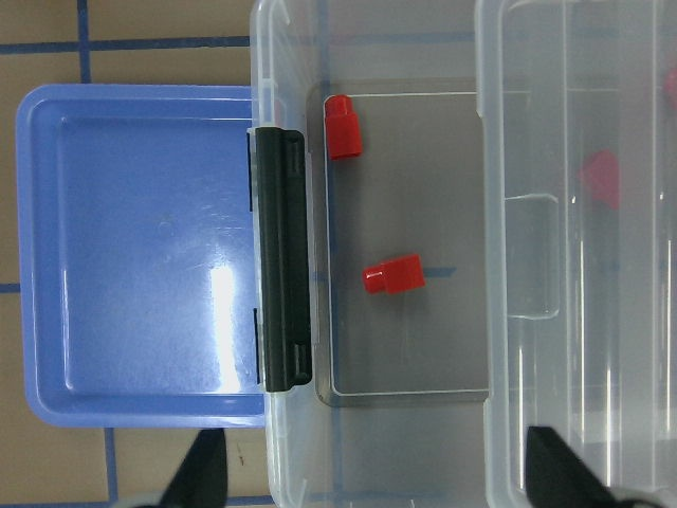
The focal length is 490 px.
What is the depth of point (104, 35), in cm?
48.7
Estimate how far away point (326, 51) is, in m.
0.489
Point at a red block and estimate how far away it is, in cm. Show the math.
Position in the image: (394, 273)
Edge pixels: (364, 283), (423, 269)
Span in pixels = √((423 - 364)² + (283 - 269)²) = 61 px
Real span ≈ 5.8 cm
Depth = focal length · real span / span in pixels = 490 · 5.8 / 61 = 46.6 cm
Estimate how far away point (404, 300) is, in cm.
50.6
